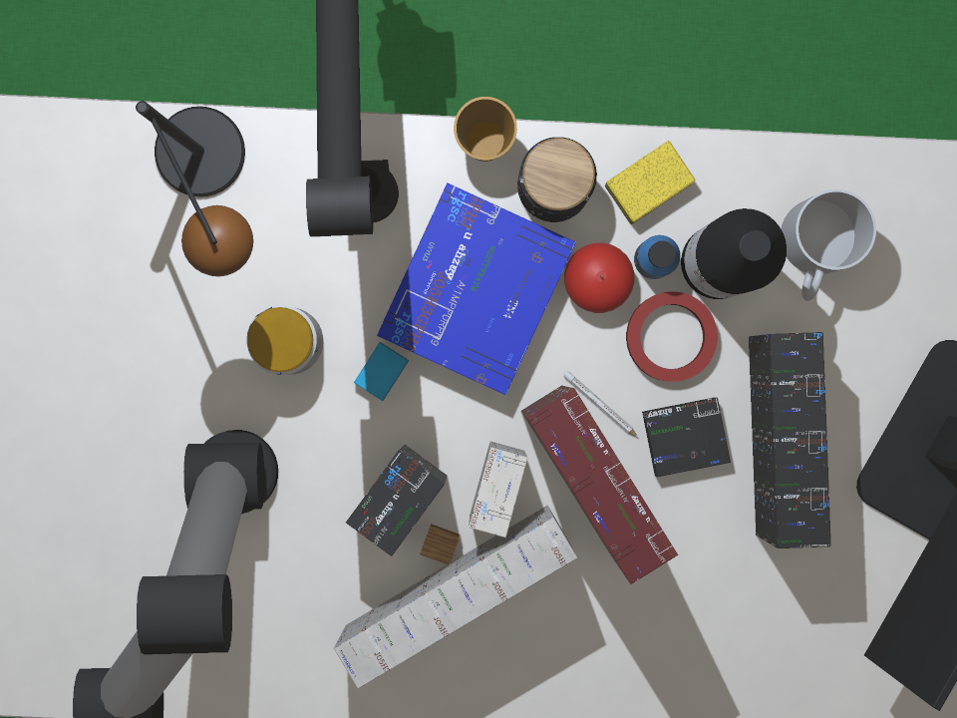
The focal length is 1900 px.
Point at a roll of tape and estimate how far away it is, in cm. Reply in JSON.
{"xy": [706, 329], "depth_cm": 222.5}
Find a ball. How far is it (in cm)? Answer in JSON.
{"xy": [226, 237], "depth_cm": 185.2}
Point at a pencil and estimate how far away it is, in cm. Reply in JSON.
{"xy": [600, 403], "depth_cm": 224.0}
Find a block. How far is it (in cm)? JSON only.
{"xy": [440, 544], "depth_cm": 221.9}
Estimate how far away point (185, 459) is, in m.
2.11
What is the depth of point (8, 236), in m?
2.25
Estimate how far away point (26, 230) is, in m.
2.25
